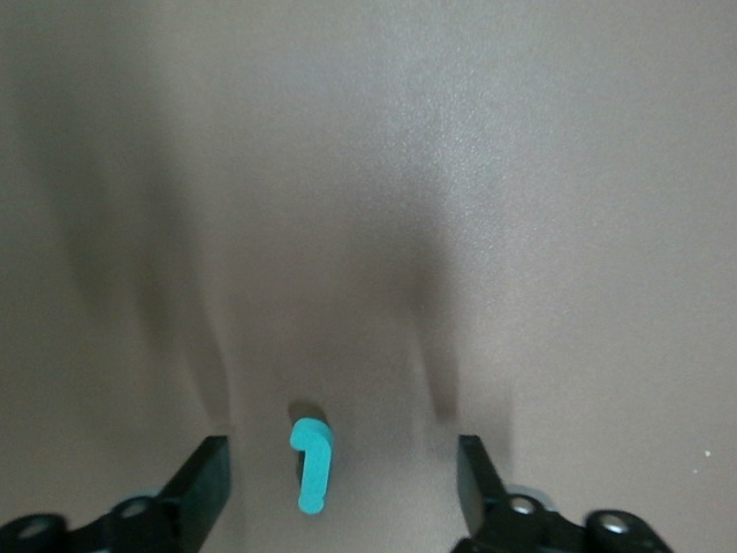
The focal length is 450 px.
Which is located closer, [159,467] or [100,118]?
[100,118]

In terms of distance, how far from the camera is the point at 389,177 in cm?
14.8

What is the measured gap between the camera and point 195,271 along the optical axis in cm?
15.3

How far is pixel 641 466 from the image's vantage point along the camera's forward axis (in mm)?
165

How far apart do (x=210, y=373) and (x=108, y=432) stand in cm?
4.5

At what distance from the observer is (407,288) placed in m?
0.15

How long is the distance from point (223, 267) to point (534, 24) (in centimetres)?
12.8

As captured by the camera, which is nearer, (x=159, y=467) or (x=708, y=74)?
(x=708, y=74)

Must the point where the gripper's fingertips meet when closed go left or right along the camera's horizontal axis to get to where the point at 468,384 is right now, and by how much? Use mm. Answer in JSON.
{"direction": "right", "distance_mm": 45}

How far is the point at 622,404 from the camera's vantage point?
0.528 feet

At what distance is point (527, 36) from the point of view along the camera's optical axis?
14.0cm

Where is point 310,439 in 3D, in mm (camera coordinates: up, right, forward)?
(-55, -21, 154)

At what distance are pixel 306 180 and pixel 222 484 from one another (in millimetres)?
104

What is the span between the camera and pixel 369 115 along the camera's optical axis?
0.473ft

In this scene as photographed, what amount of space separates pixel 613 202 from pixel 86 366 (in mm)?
192

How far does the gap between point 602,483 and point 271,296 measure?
0.463ft

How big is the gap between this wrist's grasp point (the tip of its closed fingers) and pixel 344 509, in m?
0.03

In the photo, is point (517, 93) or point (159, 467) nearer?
point (517, 93)

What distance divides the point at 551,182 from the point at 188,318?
0.13m

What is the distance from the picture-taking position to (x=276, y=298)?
15.5 cm

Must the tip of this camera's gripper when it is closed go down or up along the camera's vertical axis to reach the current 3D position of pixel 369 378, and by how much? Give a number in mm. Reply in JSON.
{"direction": "up", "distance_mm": 28}

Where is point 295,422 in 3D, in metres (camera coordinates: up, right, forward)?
(-0.051, -0.028, 0.163)

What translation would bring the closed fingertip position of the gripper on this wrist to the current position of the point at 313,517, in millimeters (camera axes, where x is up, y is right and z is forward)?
(-28, -12, 5)

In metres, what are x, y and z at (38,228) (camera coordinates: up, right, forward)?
(0.018, -0.113, 0.150)

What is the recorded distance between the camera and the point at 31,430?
162 mm
